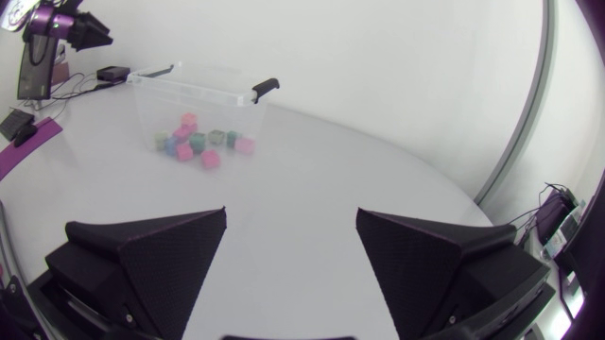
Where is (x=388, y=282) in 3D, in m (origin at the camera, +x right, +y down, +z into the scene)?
(0.037, 0.049, 0.069)

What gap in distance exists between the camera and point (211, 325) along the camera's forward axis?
179 millimetres

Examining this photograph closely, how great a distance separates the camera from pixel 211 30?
2.280 feet

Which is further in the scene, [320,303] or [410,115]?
[410,115]

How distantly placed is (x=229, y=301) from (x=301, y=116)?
2.074 ft

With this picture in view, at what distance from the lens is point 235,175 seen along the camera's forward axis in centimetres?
41.2

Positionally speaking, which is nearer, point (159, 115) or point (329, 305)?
point (329, 305)

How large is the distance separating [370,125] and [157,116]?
0.664 m

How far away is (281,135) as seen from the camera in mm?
591

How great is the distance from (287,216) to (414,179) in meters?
0.410

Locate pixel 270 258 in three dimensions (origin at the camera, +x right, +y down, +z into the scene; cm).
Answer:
(-3.3, 14.0, 28.0)

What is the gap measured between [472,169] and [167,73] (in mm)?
1129

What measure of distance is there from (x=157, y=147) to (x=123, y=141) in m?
0.127

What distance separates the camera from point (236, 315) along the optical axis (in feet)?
0.651

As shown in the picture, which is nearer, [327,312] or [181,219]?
[181,219]

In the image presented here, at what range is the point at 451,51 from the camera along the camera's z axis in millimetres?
520

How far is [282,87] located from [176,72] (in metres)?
0.398

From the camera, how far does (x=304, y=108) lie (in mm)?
770

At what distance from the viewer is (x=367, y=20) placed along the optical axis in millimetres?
562

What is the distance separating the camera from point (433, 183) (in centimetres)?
55.8

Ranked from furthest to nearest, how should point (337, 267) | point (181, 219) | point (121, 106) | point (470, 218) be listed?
point (121, 106) > point (470, 218) > point (337, 267) > point (181, 219)

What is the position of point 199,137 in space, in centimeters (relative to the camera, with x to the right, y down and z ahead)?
(-16.5, -3.8, 35.2)

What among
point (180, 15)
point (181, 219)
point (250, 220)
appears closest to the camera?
point (181, 219)
